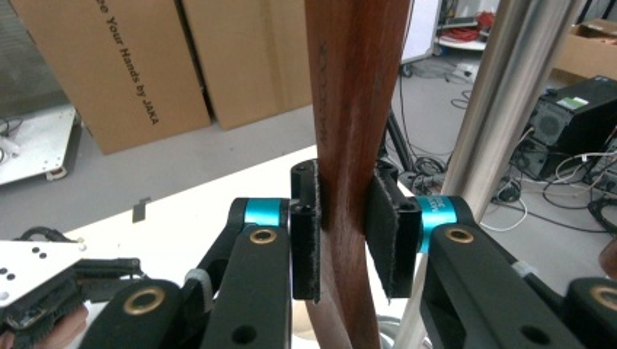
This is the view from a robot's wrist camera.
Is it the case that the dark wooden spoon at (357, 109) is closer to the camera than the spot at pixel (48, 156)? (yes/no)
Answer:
yes
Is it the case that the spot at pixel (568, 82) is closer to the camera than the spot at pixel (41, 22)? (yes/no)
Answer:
no
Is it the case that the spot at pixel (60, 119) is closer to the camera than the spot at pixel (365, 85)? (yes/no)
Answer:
no
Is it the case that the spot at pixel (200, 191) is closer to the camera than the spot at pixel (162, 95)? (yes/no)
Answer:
yes
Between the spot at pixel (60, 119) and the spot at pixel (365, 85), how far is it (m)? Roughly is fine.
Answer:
2.5 m
